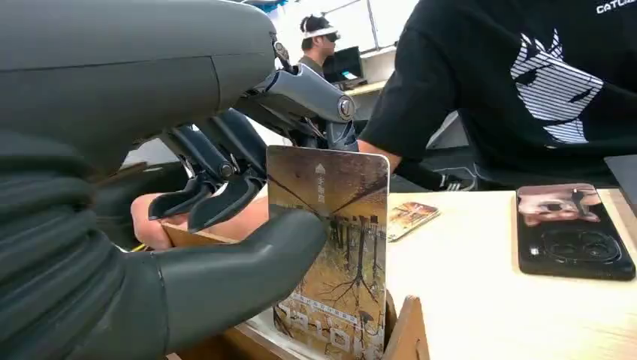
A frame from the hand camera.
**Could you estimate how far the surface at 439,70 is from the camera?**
In this image, the depth of the surface at 439,70 is roughly 49.1 centimetres.

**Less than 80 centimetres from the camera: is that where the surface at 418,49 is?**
Yes

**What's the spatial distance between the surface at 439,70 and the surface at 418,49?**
Straight-line distance, the surface at 439,70 to the surface at 418,49: 4.3 centimetres.

